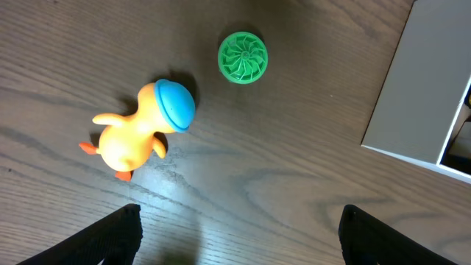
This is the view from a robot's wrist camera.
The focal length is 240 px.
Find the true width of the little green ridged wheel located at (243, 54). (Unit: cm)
5.0
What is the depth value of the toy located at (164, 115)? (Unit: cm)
21.2
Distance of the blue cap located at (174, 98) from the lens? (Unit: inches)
8.5
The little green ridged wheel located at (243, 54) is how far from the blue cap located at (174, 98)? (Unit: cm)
8.1
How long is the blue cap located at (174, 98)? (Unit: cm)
5.0
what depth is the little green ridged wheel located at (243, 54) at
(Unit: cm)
23.8
